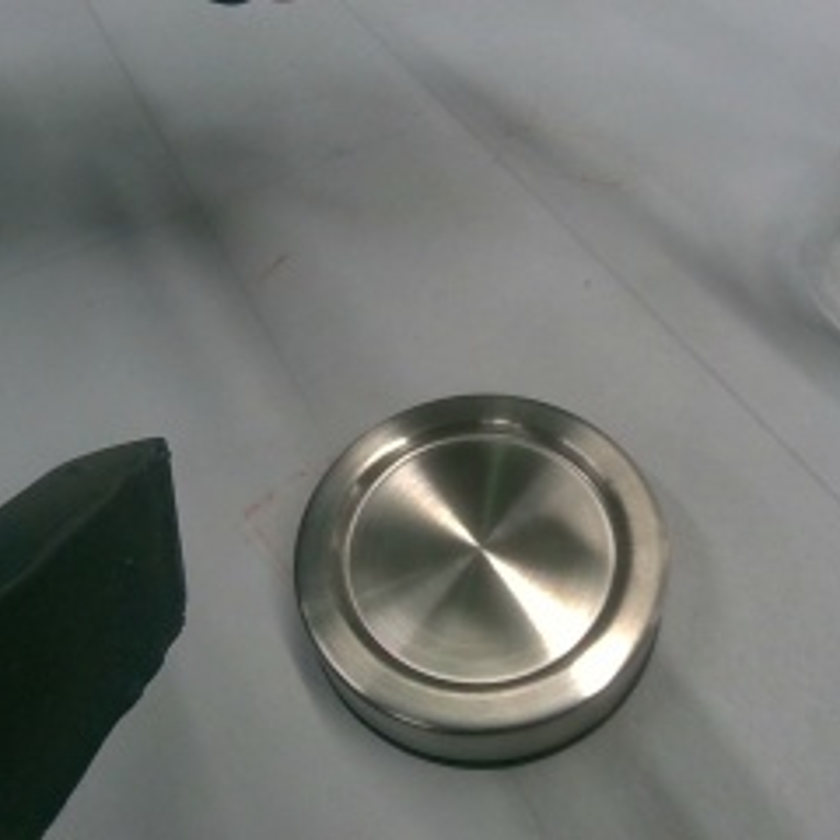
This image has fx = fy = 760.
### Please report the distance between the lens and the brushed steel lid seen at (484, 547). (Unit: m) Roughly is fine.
Looking through the camera, the brushed steel lid seen at (484, 547) is about 0.15 meters away.

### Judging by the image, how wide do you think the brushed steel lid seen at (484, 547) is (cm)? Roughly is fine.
From the image, the width of the brushed steel lid seen at (484, 547) is estimated at 7 centimeters.

